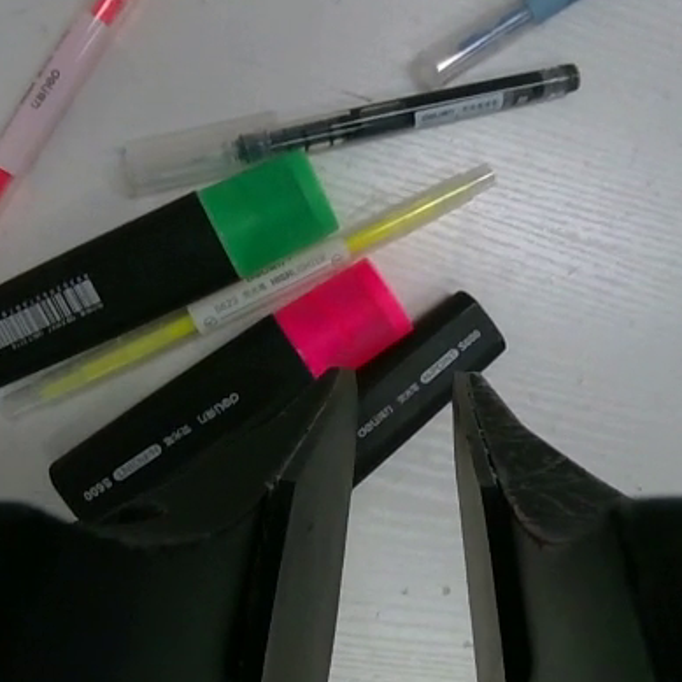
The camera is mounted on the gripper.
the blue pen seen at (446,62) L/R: right
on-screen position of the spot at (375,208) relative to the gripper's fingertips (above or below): above
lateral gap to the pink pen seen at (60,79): left 0.093 m
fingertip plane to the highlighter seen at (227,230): 0.052 m
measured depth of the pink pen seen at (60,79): 0.182 m
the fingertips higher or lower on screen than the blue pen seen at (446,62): lower
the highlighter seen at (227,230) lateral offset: left 0.049 m
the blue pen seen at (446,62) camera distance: 0.214 m
